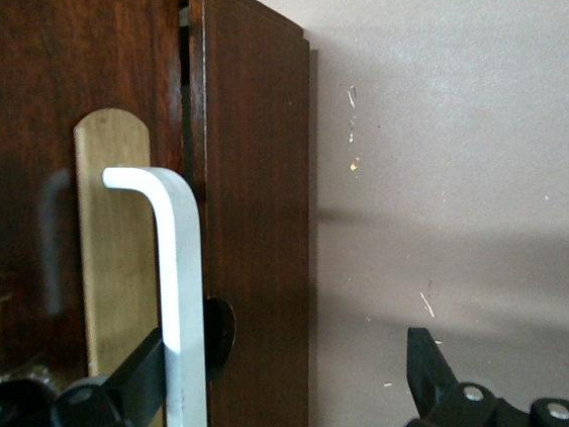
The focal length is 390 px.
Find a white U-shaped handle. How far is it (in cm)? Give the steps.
Pixel: (171, 198)
Edge pixels: (143, 167), (206, 407)
Size in the image = sqrt((206 - 143)^2 + (407 - 167)^2) = 248 px
True size: about 9.1 cm
Depth = focal length * true size / size in the image = 390 * 9.1 / 248 = 14.3 cm
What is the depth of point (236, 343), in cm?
20.1
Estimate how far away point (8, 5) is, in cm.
11.4
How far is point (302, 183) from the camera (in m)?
0.259
